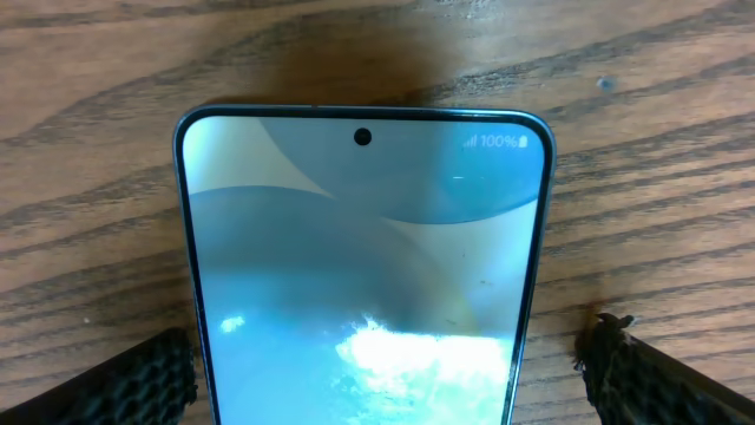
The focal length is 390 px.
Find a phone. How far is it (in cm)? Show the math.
Position in the image: (362, 210)
Endpoints: (190, 265), (536, 265)
Span in pixels = 536 - 190 = 346 px
Real span ≈ 7.5 cm
Distance from the camera = focal length · real span / span in pixels = 390 · 7.5 / 346 = 8.5 cm
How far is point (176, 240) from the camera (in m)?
0.090
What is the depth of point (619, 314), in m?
0.097
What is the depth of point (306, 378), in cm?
9.3
